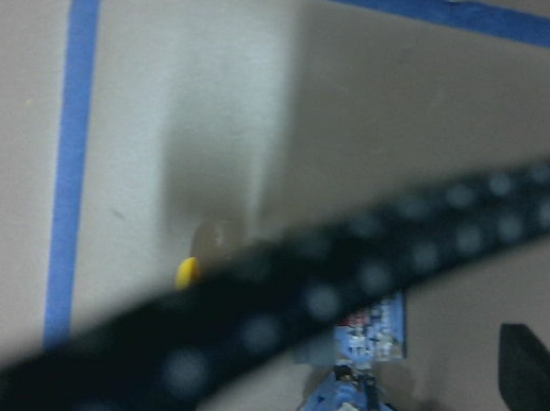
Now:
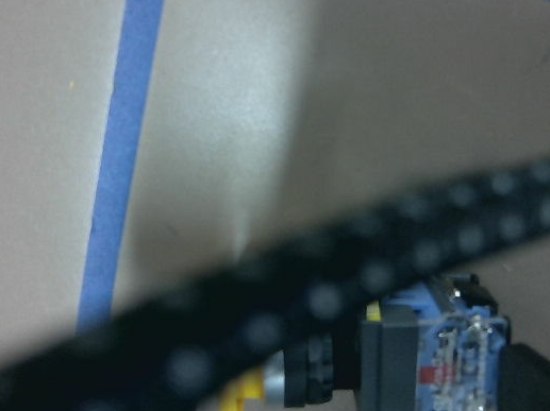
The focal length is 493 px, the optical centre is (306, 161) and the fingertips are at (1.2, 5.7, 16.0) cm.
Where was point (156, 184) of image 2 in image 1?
[104, 178]
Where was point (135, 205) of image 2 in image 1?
[87, 195]
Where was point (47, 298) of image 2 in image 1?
[19, 279]
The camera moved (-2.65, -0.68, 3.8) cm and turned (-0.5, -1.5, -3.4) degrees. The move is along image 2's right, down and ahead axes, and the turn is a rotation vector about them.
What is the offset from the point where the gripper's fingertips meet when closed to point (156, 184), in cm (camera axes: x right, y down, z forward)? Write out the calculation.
Match in image 1: (104, 178)
Lens distortion: small
Without the rotation = (104, 178) rotated by (0.5, 1.5, 3.4) degrees = (118, 162)
Disparity in x = 118 - 156 = -38 px
Pixels from centre = 118 - 306 = -188 px
Depth = (focal length * move right - pixels from centre * move ahead) / disparity = (493 * (-2.65) - (-188) * 3.8) / (-38) = (-1306.45 - (-714.4)) / (-38) = -592.05 / (-38) = 15.6 cm
Right of the camera = (x - centre x) * depth / focal length = (156 - 306) * 15.6 / 493 = -4.7 cm
Down from the camera = (y - centre y) * depth / focal length = (184 - 161) * 15.6 / 493 = 0.7 cm
From the fingertips = (right, down, depth) - fingertips = (-4.7, 0.7, 15.6) - (1.2, 5.7, 16.0) = (-5.9, -5.0, -0.4) cm
Would closing now pinch that exact spot? no
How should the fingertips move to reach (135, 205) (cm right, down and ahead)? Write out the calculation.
Match in image 1: (87, 195)
Lens distortion: small
Without the rotation = (87, 195) rotated by (0.5, 1.5, 3.4) degrees = (101, 178)
Disparity in x = 101 - 135 = -34 px
Pixels from centre = 101 - 306 = -205 px
Depth = (focal length * move right - pixels from centre * move ahead) / disparity = (493 * (-2.65) - (-205) * 3.8) / (-34) = (-1306.45 - (-779)) / (-34) = -527.45 / (-34) = 15.5 cm
Right of the camera = (x - centre x) * depth / focal length = (135 - 306) * 15.5 / 493 = -5.4 cm
Down from the camera = (y - centre y) * depth / focal length = (205 - 161) * 15.5 / 493 = 1.4 cm
From the fingertips = (right, down, depth) - fingertips = (-5.4, 1.4, 15.5) - (1.2, 5.7, 16.0) = (-6.6, -4.3, -0.5) cm
Would closing now pinch that exact spot? no
